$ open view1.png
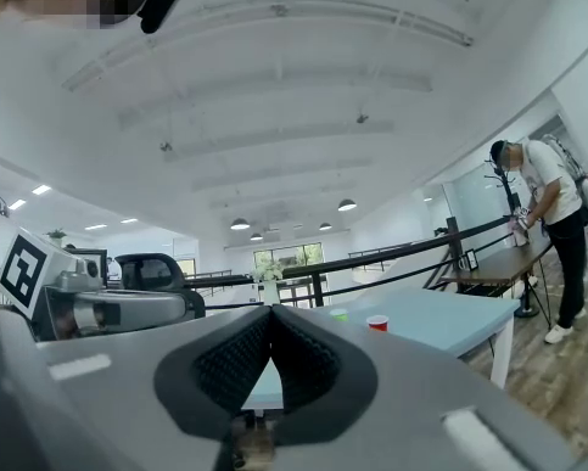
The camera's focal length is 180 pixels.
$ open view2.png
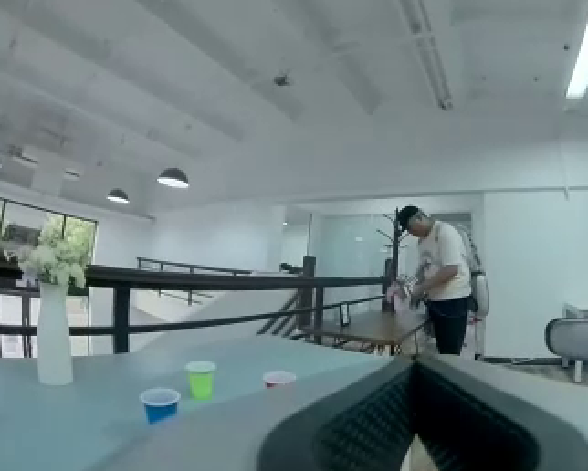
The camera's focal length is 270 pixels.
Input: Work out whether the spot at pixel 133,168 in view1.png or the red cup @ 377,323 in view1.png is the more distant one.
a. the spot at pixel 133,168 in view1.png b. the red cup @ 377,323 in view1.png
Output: a
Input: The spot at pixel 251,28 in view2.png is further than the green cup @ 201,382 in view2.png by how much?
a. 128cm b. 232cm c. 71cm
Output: b
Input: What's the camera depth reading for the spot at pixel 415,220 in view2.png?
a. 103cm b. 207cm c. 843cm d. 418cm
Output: b
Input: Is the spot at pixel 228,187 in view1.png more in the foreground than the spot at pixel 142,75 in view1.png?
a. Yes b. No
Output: b
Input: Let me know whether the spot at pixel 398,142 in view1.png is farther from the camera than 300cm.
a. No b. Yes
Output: b
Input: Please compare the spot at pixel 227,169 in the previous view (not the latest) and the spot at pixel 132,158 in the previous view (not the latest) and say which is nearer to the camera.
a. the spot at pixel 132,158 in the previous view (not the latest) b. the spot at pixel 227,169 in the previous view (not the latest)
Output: a
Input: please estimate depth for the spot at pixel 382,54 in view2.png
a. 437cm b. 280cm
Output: b
